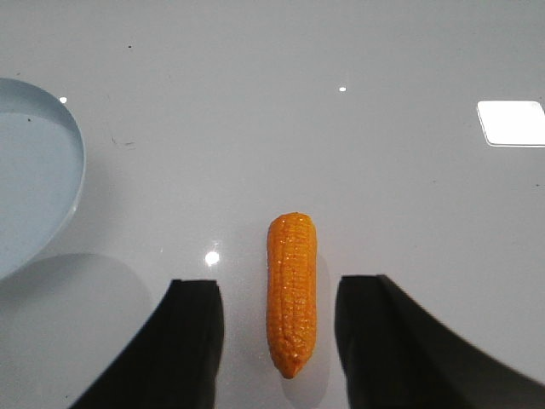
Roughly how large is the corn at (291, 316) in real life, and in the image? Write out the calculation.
Physical size: about 13.5 cm
Edges: (291, 213), (291, 377)
Size in pixels = 377 - 213 = 164 px
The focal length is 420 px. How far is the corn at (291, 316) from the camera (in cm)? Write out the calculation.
Distance = focal length * physical size / size in pixels = 420 * 13.5 / 164 = 34.6 cm
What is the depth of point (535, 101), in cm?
50.1
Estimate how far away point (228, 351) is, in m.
0.341
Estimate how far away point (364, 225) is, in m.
0.408
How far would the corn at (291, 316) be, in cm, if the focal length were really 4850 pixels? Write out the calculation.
Distance = focal length * physical size / size in pixels = 4850 * 13.5 / 164 = 399.2 cm
